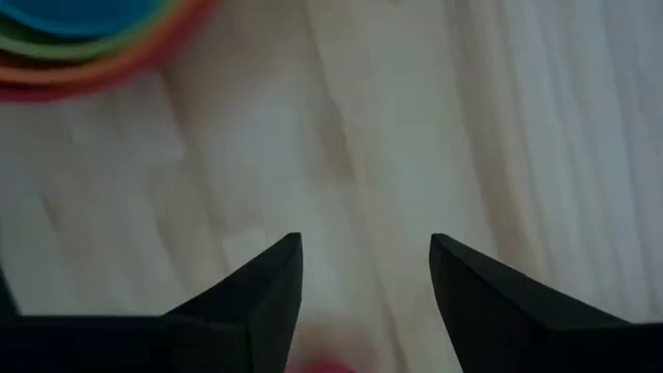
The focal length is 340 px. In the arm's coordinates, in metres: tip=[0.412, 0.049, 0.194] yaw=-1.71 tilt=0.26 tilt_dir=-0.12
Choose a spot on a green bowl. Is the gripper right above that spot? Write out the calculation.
Green bowl: pixel (24, 41)
Going straight down, the gripper lands at: (346, 185)
Offset right in the picture ≈ -0.211 m
Offset up in the picture ≈ 0.102 m
Picture right, in the arm's axes = (cos(yaw), sin(yaw)) = (cos(-1.71), sin(-1.71)) = (-0.139, -0.990)
Picture up, in the arm's axes = (-sin(yaw), cos(yaw)) = (0.990, -0.139)
Move = offset right × picture right + offset up × picture up = -0.211 × (-0.139, -0.990) + 0.102 × (0.990, -0.139) = (0.130, 0.195) m
Target = tip + move = (0.412, 0.049) + (0.130, 0.195) = (0.542, 0.244) m
Distance to move = √(0.130² + 0.195²) = 0.234 m
Lined up (within 0.02 m)? 0.234 ≥ 0.02, so no
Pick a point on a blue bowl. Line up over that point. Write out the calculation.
Blue bowl: pixel (69, 19)
Going straight down, the gripper lands at: (346, 185)
Offset right in the picture ≈ -0.193 m
Offset up in the picture ≈ 0.122 m
Picture right, in the arm's axes = (cos(yaw), sin(yaw)) = (cos(-1.71), sin(-1.71)) = (-0.139, -0.990)
Picture up, in the arm's axes = (-sin(yaw), cos(yaw)) = (0.990, -0.139)
Move = offset right × picture right + offset up × picture up = -0.193 × (-0.139, -0.990) + 0.122 × (0.990, -0.139) = (0.148, 0.174) m
Target = tip + move = (0.412, 0.049) + (0.148, 0.174) = (0.560, 0.223) m
Distance to move = √(0.148² + 0.174²) = 0.228 m
Already lined up (within 0.02 m)? 0.228 ≥ 0.02, so no
